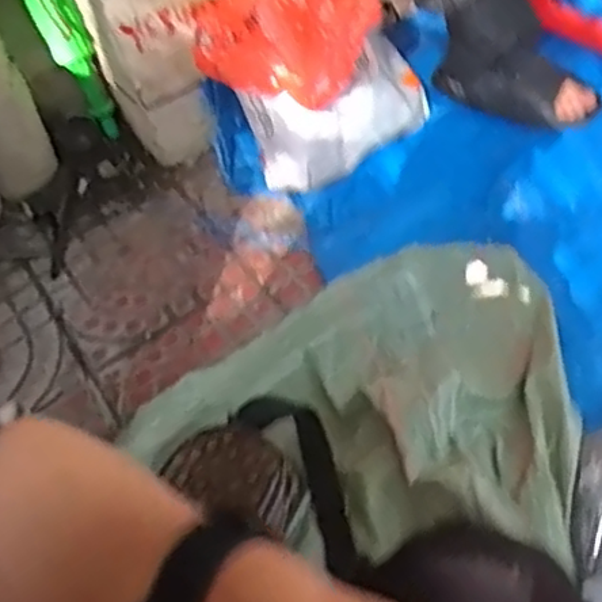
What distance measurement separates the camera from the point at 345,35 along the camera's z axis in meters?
0.992

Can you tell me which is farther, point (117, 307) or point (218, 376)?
point (117, 307)

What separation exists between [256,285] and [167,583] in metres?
0.816

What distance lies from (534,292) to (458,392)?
0.542 feet

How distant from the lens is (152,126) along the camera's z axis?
123.9 cm

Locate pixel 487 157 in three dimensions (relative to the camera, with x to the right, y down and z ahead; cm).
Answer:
(29.3, -22.4, 117.5)

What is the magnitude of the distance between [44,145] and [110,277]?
0.272 metres

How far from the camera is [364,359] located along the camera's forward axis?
0.974 meters

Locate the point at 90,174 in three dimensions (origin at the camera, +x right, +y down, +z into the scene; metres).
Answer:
(-0.333, -0.209, 1.267)

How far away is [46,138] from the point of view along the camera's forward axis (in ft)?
4.110

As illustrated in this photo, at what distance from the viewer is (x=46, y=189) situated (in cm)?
125.8

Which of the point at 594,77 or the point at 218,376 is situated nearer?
the point at 218,376

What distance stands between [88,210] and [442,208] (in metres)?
0.540

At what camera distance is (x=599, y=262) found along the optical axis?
1.057 meters

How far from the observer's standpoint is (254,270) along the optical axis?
1.124m

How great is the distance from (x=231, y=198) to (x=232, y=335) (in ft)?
0.761

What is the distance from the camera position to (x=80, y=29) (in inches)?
45.93

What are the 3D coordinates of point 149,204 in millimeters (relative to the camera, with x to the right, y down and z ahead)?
(-224, -152, 1193)

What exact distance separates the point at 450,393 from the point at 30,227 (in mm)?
696

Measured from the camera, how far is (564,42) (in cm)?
122.5
